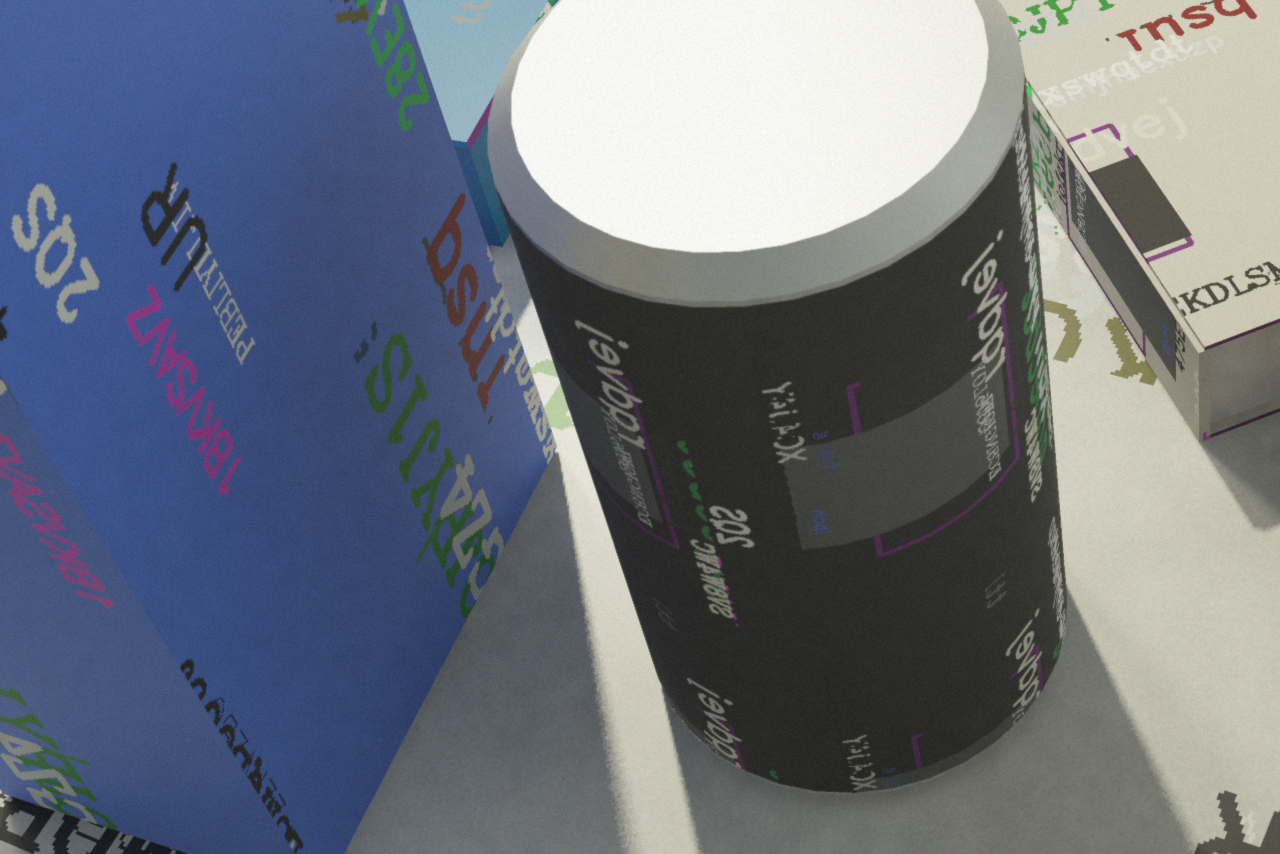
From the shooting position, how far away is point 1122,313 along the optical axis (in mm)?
409

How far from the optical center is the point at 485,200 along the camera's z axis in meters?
0.439

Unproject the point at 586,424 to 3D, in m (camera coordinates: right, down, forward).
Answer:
(-0.007, 0.000, 0.314)

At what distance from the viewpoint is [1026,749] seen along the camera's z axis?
364 mm

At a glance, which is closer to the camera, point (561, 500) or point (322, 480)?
point (322, 480)

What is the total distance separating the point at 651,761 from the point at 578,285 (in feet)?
0.380

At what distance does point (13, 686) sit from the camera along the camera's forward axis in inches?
13.78

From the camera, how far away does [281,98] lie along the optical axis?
313 mm

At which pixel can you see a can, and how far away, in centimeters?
[803,362], 28.1 centimeters

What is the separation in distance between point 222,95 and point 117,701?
91mm

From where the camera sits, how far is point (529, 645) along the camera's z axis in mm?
393

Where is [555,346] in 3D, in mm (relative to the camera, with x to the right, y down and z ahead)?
(-11, -10, 305)

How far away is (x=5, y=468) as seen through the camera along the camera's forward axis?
0.953 feet

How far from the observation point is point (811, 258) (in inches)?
10.67

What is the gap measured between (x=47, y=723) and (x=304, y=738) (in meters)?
0.039

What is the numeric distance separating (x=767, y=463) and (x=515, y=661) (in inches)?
4.22

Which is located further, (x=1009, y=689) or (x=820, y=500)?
(x=1009, y=689)

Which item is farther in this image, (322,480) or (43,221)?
(322,480)
